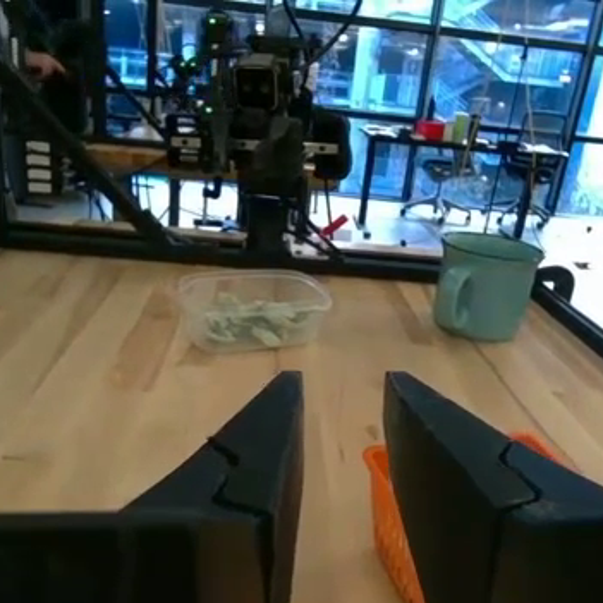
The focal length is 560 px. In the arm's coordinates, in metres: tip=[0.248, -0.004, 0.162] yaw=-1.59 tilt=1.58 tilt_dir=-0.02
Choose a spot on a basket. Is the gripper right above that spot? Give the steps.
Basket: at (392, 547)
Spot straight below the gripper: below the image
Offset right in the image ≈ 0.045 m
Offset up in the image ≈ 0.129 m
Image right, in the arm's axes = (cos(yaw), sin(yaw)) = (cos(-1.59), sin(-1.59)) = (-0.019, -1.000)
Image up, in the arm's axes = (-sin(yaw), cos(yaw)) = (1.000, -0.019)
Move = offset right · image right + offset up · image up = 0.045 · (-0.019, -1.000) + 0.129 · (1.000, -0.019) = (0.128, -0.047) m
Target = tip + move = (0.248, -0.004) + (0.128, -0.047) = (0.376, -0.051) m
Distance to move = √(0.128² + (-0.047)²) = 0.136 m
Lined up (within 0.02 m)? 0.136 ≥ 0.02, so no
